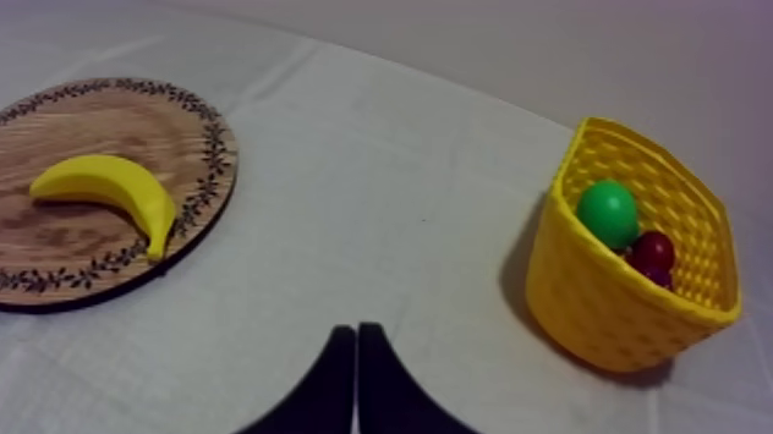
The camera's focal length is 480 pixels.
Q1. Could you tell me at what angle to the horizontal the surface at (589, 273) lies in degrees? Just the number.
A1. 79

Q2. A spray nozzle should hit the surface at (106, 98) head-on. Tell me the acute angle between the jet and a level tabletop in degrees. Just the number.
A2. 79

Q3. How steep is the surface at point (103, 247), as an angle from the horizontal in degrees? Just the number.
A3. 11

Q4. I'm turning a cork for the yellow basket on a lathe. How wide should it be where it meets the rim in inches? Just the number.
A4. 8.6

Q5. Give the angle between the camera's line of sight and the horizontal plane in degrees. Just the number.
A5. 42

